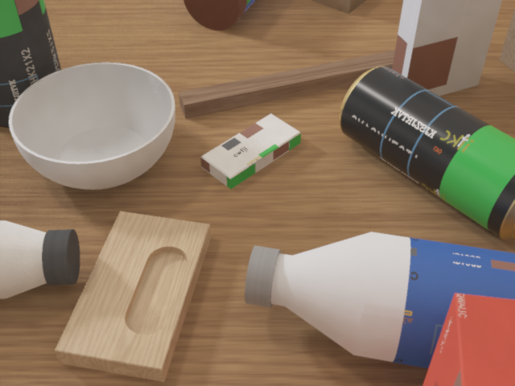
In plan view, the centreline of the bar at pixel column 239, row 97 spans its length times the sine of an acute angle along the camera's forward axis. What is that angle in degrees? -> 18
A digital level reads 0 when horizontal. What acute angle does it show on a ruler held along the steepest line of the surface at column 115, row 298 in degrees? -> 0
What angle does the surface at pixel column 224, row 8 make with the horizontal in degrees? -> 90
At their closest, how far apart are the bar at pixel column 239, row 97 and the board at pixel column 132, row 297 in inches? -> 4.2
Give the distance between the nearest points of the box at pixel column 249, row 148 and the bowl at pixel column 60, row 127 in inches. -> 0.9
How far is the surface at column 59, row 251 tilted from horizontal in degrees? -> 28
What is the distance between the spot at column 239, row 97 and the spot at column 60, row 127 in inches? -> 5.0
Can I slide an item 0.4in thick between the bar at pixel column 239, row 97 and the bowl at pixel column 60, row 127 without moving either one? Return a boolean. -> true
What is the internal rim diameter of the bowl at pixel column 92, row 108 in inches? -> 3.9
